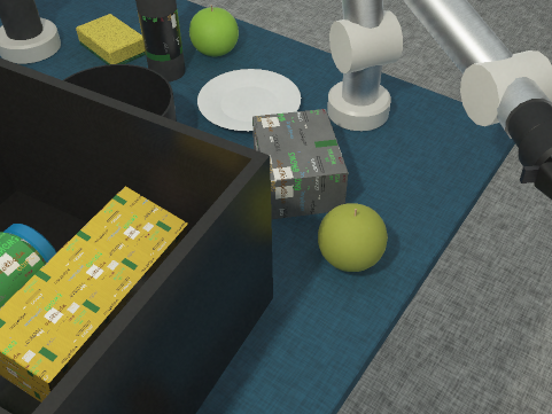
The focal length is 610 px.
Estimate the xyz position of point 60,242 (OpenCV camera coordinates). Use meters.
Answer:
(-0.268, 0.044, 0.769)

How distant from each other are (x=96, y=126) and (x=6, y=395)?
288mm

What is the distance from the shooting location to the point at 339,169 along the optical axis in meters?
0.76

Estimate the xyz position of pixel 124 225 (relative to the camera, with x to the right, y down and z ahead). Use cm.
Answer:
(-14.2, 1.7, 57.6)

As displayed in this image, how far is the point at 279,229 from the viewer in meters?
0.78

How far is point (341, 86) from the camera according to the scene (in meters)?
0.94

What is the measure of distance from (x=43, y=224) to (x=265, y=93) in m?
0.40

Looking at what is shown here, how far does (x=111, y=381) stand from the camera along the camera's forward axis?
0.44 metres

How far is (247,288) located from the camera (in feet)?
2.04

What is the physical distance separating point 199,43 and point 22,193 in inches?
15.06

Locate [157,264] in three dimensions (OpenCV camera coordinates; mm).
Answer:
(-110, 53, 572)

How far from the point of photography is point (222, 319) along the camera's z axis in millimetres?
587

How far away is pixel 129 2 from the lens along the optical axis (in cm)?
119.5

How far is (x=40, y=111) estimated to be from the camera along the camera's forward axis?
0.67 metres

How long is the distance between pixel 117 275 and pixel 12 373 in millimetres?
115

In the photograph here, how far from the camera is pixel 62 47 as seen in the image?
1.08m

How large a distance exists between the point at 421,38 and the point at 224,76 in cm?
203.2
